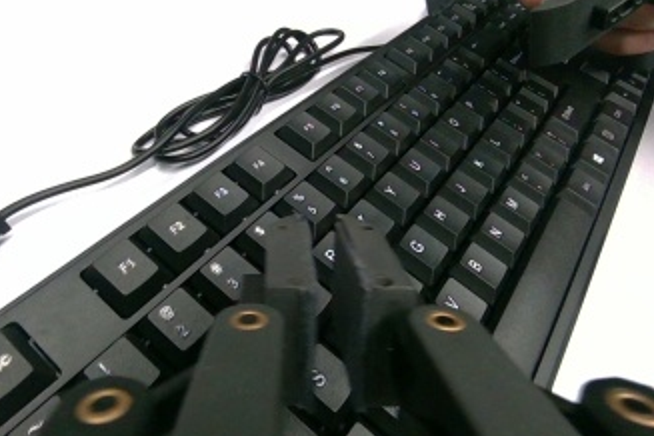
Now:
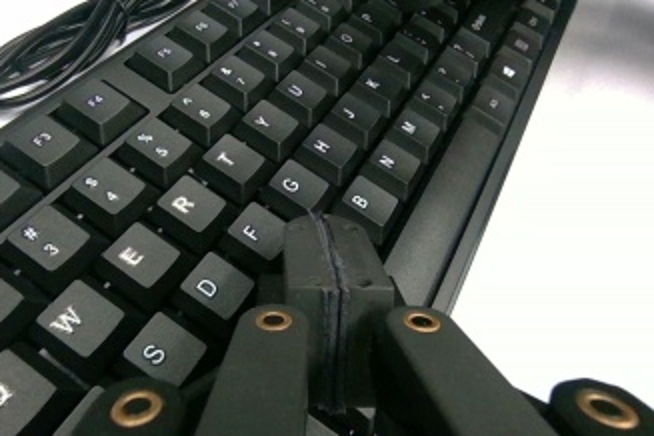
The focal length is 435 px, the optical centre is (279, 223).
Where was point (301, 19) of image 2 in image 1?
[414, 103]
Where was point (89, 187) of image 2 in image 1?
[258, 234]
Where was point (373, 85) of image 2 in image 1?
[479, 164]
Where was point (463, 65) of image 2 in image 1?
[556, 150]
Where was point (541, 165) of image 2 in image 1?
[628, 245]
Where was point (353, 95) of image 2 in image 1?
[462, 172]
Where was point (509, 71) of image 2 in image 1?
[598, 157]
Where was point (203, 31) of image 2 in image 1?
[337, 110]
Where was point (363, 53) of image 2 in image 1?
[468, 135]
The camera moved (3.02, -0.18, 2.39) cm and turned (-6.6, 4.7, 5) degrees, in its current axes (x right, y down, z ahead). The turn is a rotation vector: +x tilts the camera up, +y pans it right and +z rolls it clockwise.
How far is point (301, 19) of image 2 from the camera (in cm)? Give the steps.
Same point in image 1: (414, 103)
Lens distortion: small
Corrected for the turn = (414, 103) rotated by (6.6, -4.7, -5) degrees = (367, 40)
Disparity in x = 367 − 301 = 66 px
Pixels from centre = 367 − 279 = 88 px
Depth = (focal length × move right − pixels from centre × move ahead) / disparity = (435 × 3.02 − 88 × 2.39) / 66 = (1313.7 − 210.32) / 66 = 1103.38 / 66 = 16.7 cm
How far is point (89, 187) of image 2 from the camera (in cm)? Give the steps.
Same point in image 1: (258, 234)
Lens distortion: small
Corrected for the turn = (258, 234) rotated by (6.6, -4.7, -5) degrees = (221, 187)
Disparity in x = 221 − 89 = 132 px
Pixels from centre = 221 − 279 = -58 px
Depth = (focal length × move right − pixels from centre × move ahead) / disparity = (435 × 3.02 − (-58) × 2.39) / 132 = (1313.7 − (-138.62)) / 132 = 1452.32 / 132 = 11.0 cm
